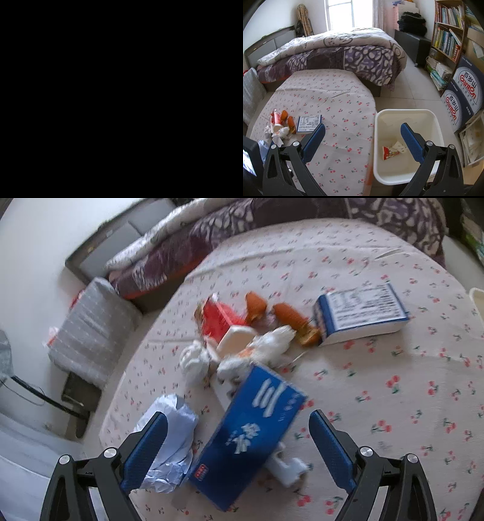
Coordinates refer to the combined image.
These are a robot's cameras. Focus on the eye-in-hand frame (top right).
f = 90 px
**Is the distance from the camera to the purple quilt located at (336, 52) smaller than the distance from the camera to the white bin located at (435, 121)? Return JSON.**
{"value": false}

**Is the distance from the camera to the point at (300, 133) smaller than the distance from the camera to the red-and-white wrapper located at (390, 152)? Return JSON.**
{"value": true}

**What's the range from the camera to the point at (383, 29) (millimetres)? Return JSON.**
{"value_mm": 1718}

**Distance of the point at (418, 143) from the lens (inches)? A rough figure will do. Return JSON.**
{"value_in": 3}

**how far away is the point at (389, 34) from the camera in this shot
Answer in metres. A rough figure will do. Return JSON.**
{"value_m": 1.85}

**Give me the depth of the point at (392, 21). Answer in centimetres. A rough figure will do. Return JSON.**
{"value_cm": 156}

